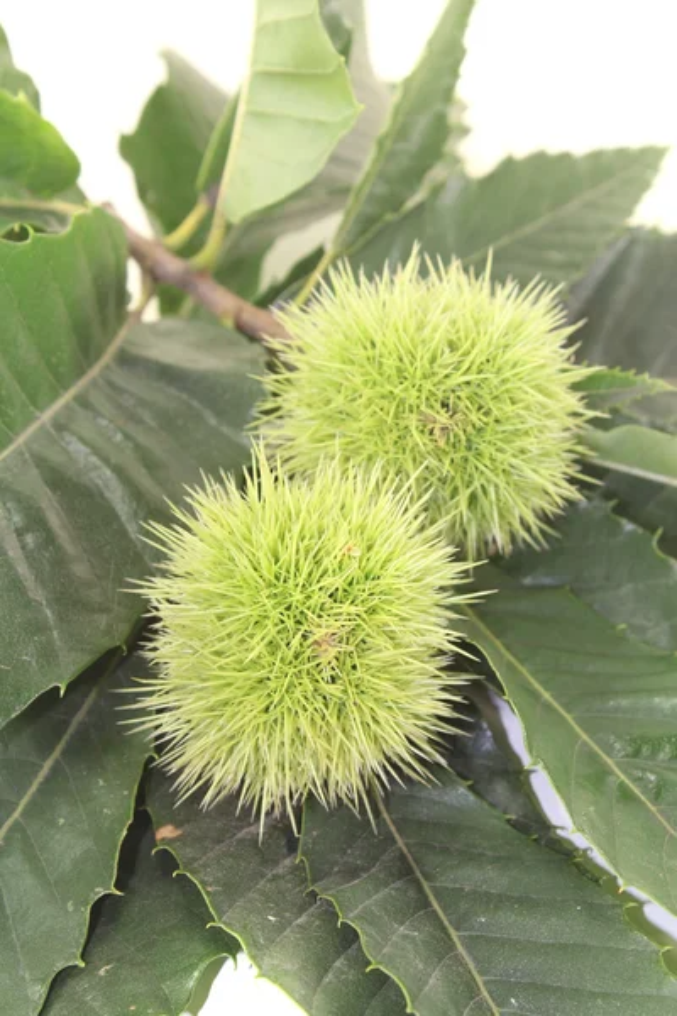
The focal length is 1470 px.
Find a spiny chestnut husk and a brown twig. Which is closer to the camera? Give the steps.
Spiny chestnut husk: at (302, 637), depth ≈ 24.4 cm
Brown twig: at (202, 287), depth ≈ 32.6 cm
Compare the depths: 24.4 < 32.6
Answer: spiny chestnut husk
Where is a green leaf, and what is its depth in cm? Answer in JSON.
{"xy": [525, 215], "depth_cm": 32.9}
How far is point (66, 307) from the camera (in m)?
0.27
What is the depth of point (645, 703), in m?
0.27
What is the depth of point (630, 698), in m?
0.27
